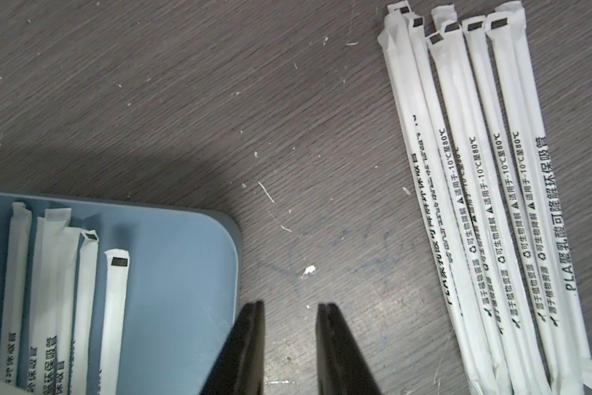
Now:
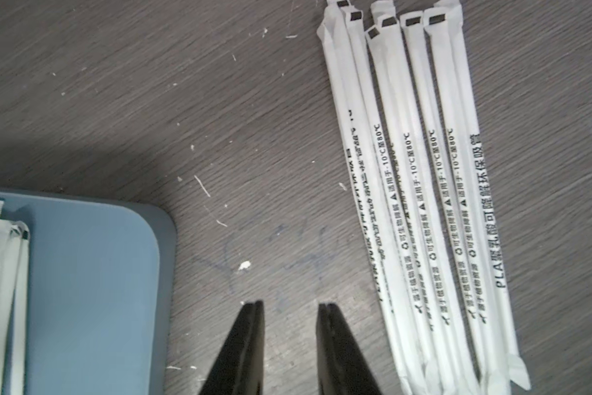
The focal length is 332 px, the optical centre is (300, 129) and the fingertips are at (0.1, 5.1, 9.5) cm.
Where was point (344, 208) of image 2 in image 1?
[408, 212]
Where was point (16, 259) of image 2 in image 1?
[92, 266]
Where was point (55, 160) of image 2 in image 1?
[123, 169]
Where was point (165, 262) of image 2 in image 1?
[238, 267]
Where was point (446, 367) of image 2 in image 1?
[517, 370]
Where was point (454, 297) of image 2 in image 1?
[524, 300]
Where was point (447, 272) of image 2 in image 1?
[516, 275]
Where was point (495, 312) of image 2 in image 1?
[565, 315]
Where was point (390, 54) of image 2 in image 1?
[453, 59]
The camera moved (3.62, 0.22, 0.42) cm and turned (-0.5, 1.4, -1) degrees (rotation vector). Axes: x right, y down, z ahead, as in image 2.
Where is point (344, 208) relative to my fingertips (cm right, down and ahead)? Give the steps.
Same point in image 1: (408, 212)
Lens distortion: small
Without the rotation = (408, 212) rotated by (0.5, -1.4, 1) degrees = (397, 210)
Disparity in x = 397 - 344 = 53 px
Pixels from centre = 397 - 300 = 97 px
Depth = (focal length * move right - pixels from centre * move ahead) / disparity = (332 * 3.62 - 97 * 0.42) / 53 = (1201.84 - 40.74) / 53 = 1161.1 / 53 = 21.9 cm
Right of the camera ≈ 2.9 cm
Down from the camera ≈ 4.9 cm
Offset = (right, down, depth) - fingertips = (2.9, 4.9, 21.9) - (0.1, 5.1, 9.5) = (2.8, -0.2, 12.4) cm
Would the fingertips close on that exact spot? no
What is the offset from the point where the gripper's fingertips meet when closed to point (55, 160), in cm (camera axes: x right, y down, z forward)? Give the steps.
Same point in image 1: (123, 169)
Lens distortion: small
Without the rotation = (123, 169) rotated by (0.5, -1.4, 1) degrees = (112, 163)
Disparity in x = 112 - 55 = 57 px
Pixels from centre = 112 - 300 = -188 px
Depth = (focal length * move right - pixels from centre * move ahead) / disparity = (332 * 3.62 - (-188) * 0.42) / 57 = (1201.84 - (-78.96)) / 57 = 1280.8 / 57 = 22.5 cm
Right of the camera = (x - centre x) * depth / focal length = (55 - 300) * 22.5 / 332 = -16.6 cm
Down from the camera = (y - centre y) * depth / focal length = (160 - 129) * 22.5 / 332 = 2.1 cm
Offset = (right, down, depth) - fingertips = (-16.6, 2.1, 22.5) - (0.1, 5.1, 9.5) = (-16.7, -3.0, 13.0) cm
Would the fingertips close on that exact spot? no
